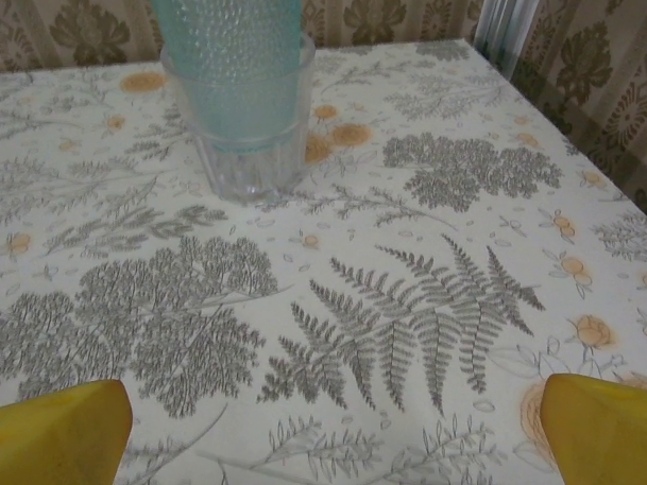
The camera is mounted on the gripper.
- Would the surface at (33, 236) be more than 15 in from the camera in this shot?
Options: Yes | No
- No
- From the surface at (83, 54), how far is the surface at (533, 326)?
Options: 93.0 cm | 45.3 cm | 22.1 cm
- 45.3 cm
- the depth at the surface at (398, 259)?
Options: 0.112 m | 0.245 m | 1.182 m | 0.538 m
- 0.245 m
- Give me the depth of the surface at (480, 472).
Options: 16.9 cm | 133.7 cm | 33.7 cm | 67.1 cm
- 16.9 cm
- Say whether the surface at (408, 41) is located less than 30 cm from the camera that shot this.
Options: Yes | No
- No
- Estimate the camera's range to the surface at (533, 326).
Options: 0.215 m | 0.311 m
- 0.215 m
